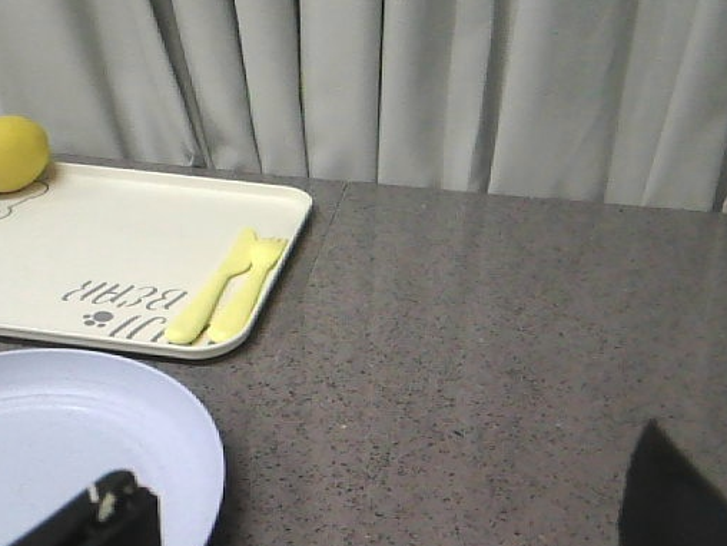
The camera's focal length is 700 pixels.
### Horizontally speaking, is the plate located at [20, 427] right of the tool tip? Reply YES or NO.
NO

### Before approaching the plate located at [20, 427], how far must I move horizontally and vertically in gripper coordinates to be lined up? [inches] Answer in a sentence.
To line the gripper up with the plate located at [20, 427] in its own frame, it should move 7.8 inches to the left and 4.8 inches down.

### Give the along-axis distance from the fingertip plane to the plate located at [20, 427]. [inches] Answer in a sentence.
Along where the gripper points, the separation between its tips and the plate located at [20, 427] is 9.7 inches.

